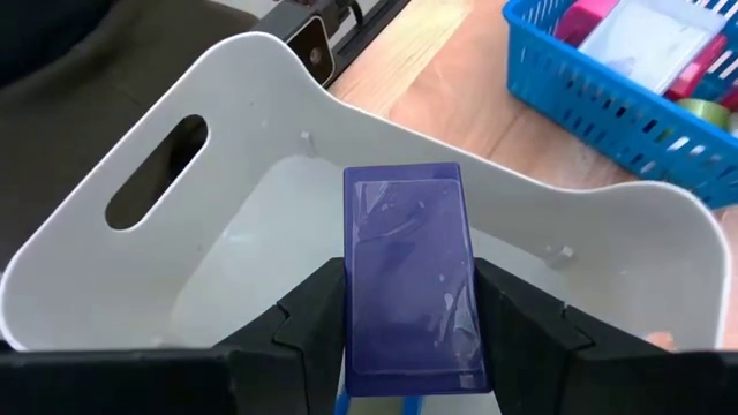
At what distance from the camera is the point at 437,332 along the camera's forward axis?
0.086m

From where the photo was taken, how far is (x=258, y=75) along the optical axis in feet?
0.536

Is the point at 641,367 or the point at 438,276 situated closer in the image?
the point at 641,367

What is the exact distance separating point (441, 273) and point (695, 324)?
76 mm

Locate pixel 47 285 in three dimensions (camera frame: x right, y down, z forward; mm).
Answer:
(-110, 26, 125)

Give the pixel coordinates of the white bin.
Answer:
(140, 247)

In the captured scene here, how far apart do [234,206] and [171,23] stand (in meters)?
0.451

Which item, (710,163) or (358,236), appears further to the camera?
(710,163)

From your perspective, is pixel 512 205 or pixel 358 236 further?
pixel 512 205

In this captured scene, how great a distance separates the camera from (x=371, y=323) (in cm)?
8.8

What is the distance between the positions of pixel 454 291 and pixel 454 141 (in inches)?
5.75

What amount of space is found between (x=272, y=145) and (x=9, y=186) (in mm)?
418

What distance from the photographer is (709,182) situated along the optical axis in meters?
0.169

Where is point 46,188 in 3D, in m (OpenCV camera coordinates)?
(-0.371, -0.022, 0.421)

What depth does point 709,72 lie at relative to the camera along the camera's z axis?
0.217 metres

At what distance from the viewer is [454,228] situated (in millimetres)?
98

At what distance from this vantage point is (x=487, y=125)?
0.224 meters

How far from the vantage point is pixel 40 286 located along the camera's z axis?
12.3cm
